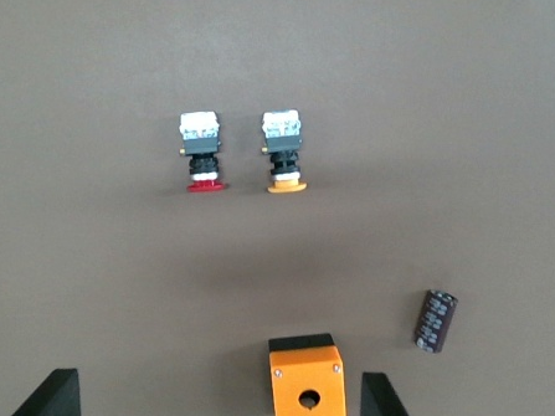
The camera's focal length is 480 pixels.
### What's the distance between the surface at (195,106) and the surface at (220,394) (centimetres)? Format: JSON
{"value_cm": 32.3}

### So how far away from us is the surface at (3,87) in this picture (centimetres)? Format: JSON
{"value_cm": 46.3}

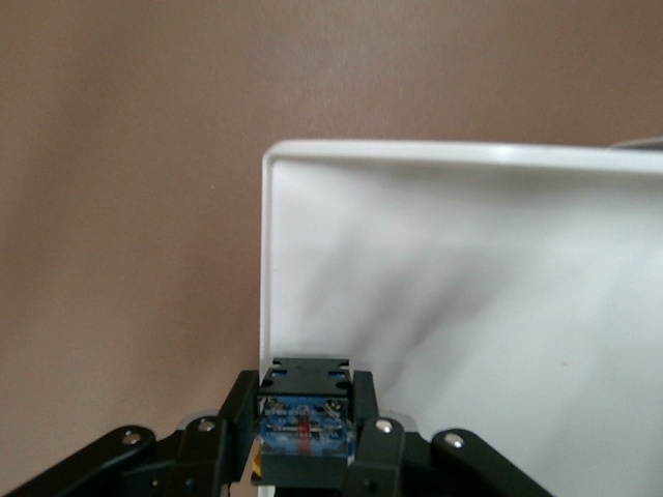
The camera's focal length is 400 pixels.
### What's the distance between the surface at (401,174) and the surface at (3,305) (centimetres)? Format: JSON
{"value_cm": 28.6}

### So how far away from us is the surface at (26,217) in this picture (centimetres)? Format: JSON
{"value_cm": 25.6}

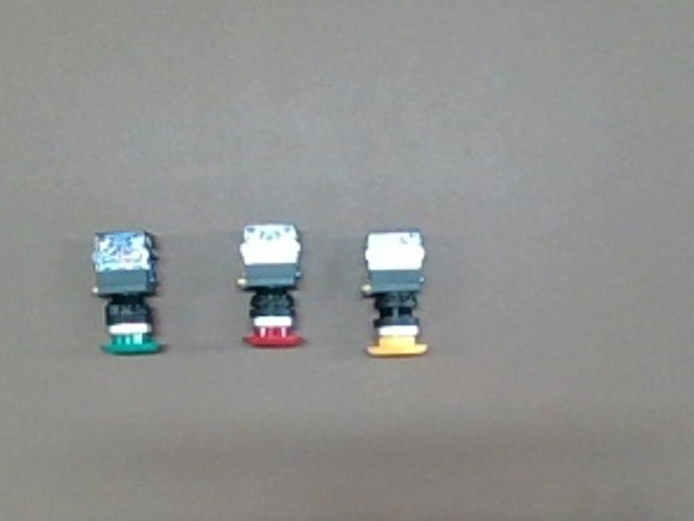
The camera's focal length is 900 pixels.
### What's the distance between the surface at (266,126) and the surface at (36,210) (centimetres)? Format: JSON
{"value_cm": 16.4}

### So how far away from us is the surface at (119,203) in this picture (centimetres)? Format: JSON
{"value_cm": 60.5}

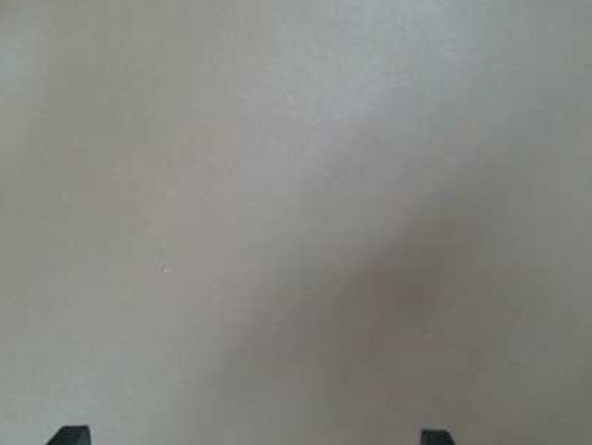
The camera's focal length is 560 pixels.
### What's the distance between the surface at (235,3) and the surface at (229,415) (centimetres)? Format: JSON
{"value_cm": 30.7}

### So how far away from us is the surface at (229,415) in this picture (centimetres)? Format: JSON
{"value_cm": 43.9}

